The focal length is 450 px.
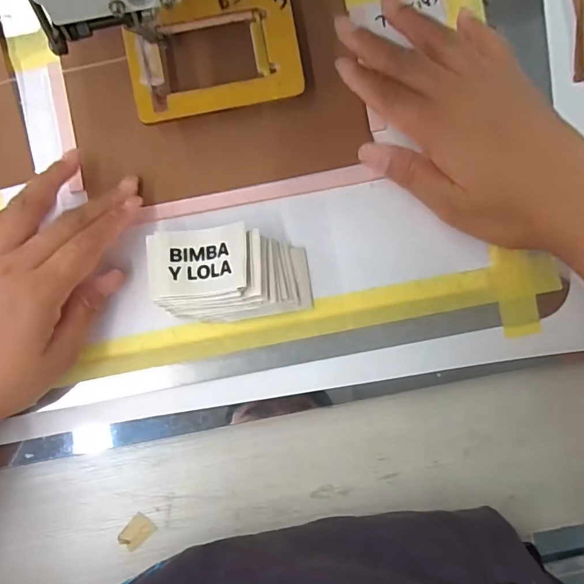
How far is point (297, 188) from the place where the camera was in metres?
0.313

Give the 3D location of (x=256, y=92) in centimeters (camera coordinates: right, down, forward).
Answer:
(-2.4, -12.2, 30.2)

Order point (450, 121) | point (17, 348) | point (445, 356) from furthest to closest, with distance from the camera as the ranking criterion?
point (445, 356)
point (450, 121)
point (17, 348)

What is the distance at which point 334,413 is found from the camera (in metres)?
0.311

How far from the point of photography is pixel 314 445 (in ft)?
1.006

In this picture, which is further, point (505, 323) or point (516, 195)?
point (505, 323)

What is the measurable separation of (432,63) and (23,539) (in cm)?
40.4

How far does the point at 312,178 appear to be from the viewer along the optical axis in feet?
1.030

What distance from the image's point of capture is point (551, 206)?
257 millimetres

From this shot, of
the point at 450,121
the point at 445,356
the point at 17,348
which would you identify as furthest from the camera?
the point at 445,356

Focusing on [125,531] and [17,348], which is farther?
[125,531]

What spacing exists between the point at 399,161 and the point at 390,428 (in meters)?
0.172

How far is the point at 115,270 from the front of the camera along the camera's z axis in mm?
281

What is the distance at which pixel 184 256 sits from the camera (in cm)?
27.6

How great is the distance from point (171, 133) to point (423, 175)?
16.4cm

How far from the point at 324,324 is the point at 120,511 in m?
0.192

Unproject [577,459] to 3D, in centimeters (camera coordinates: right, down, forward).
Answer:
(19.9, 11.9, 31.9)

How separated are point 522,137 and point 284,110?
0.144 m

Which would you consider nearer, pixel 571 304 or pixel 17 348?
pixel 17 348

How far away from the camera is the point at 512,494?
12.12 inches

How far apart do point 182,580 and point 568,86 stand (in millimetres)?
384

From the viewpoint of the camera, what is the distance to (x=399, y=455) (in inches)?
12.07

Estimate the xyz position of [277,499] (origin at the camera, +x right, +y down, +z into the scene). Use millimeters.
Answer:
(-11, 146, 301)
